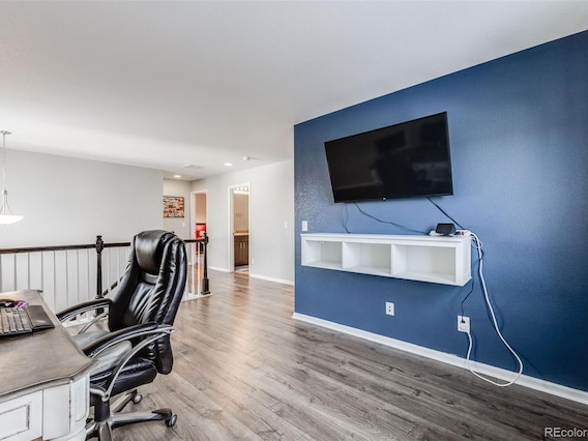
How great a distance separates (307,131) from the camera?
3553 mm

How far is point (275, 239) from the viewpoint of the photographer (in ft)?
19.5

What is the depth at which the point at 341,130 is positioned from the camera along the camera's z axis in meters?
3.25

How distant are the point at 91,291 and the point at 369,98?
5.75 m

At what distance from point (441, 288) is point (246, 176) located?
4.88 m

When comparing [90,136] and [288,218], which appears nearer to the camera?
[90,136]

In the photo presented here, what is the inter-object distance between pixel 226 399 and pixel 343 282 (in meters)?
1.70

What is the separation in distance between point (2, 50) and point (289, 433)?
3140 millimetres

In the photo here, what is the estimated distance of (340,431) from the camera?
171 cm

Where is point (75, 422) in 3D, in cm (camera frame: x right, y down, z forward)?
(-63, 58, 80)

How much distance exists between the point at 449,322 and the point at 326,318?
4.24 feet

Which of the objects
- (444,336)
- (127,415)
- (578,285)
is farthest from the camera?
(444,336)

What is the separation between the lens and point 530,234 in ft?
7.22

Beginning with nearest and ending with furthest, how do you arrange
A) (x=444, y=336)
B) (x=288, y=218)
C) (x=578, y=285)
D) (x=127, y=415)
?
1. (x=127, y=415)
2. (x=578, y=285)
3. (x=444, y=336)
4. (x=288, y=218)

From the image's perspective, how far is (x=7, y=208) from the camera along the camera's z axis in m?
4.50

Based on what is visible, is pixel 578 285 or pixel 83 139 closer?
pixel 578 285

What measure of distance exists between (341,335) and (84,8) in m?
3.33

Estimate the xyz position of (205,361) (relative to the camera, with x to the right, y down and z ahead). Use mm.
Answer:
(-784, 1244, 2518)

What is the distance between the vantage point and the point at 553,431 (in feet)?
5.71

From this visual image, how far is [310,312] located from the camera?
353cm

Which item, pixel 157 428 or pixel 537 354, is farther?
pixel 537 354

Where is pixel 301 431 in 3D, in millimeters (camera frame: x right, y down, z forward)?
(41, 1229, 1695)

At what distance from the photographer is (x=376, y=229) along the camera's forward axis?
9.77 ft
